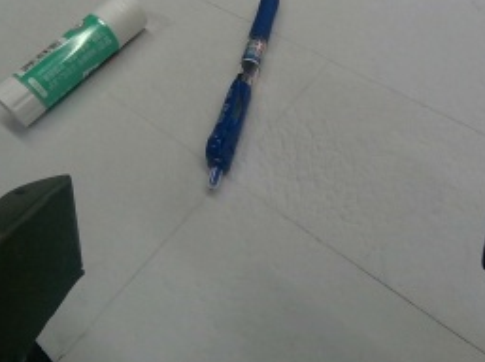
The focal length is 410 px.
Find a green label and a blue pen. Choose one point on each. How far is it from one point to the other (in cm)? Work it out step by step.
Green label: at (65, 65), depth ≈ 22.4 cm
Blue pen: at (221, 140), depth ≈ 19.8 cm
Difference across the image ≈ 9.7 cm
Depth difference = 22.4 − 19.8 = 2.6 cm
Total distance = √(difference across the image² + depth difference²) = √(9.7² + 2.6²) = 10.0 cm
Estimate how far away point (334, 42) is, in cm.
24.2
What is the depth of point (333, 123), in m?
0.213
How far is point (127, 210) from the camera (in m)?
0.200
